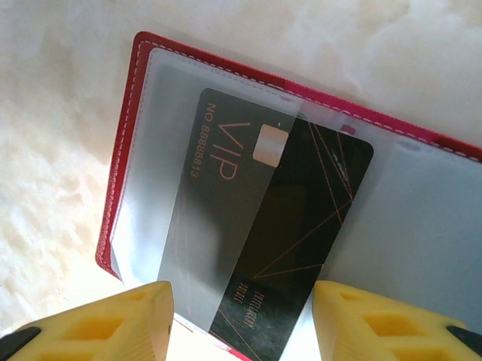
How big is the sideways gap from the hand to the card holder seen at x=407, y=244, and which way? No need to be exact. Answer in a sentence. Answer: The side offset from the fingertips to the card holder seen at x=407, y=244 works out to 0.05 meters right.
